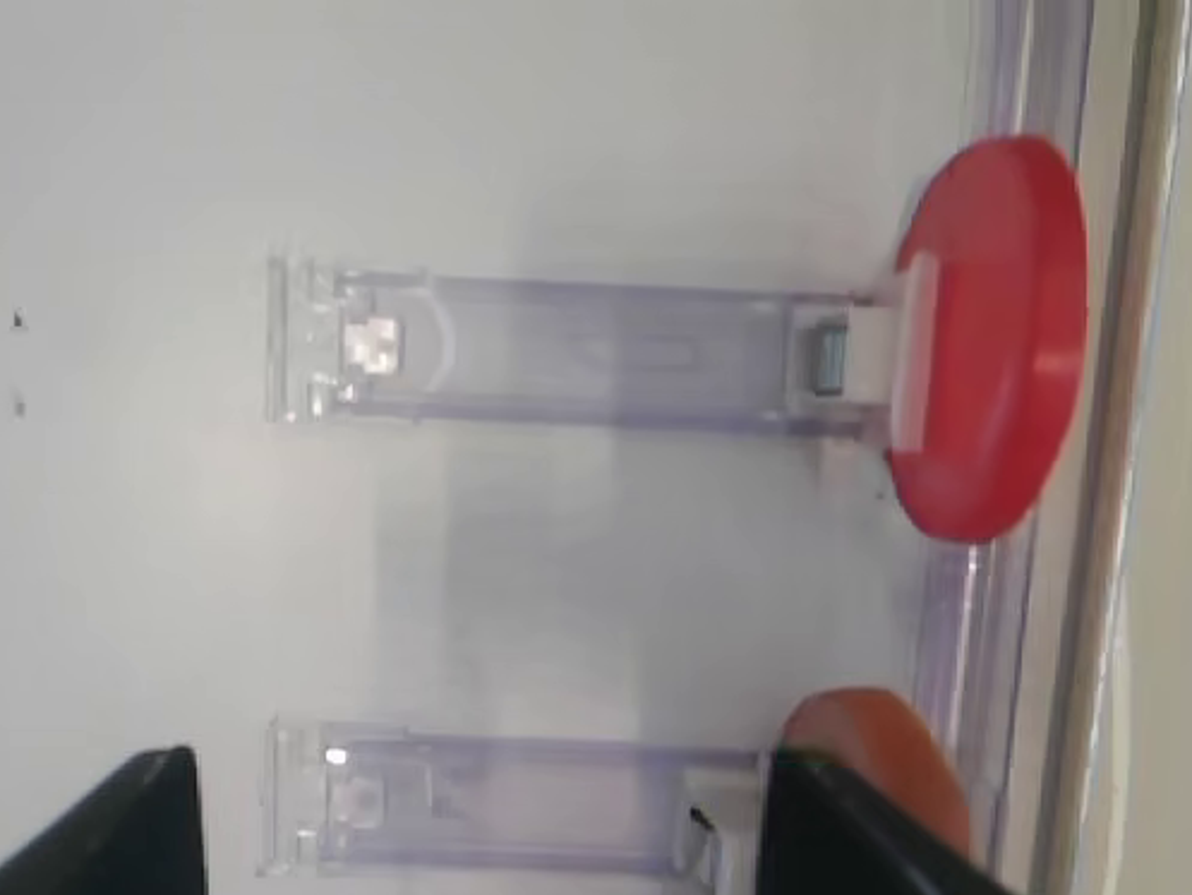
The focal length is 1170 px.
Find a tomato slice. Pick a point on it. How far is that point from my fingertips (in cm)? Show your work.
Where the fingertips would meet: pixel (482, 793), depth ≈ 12.1 cm
Tomato slice: pixel (994, 337), depth ≈ 22.6 cm
Forward = object depth - fingertip depth = 22.6 - 12.1 = 10.5 cm
Right of the fingertips ≈ 9.8 cm
Down from the fingertips ≈ -6.3 cm
Straight-line distance = √(forward² + right² + down²) = √(10.5² + 9.8² + (-6.3)²) = 15.7 cm
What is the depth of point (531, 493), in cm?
29.5
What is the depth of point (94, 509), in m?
0.295
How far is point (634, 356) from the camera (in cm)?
29.0
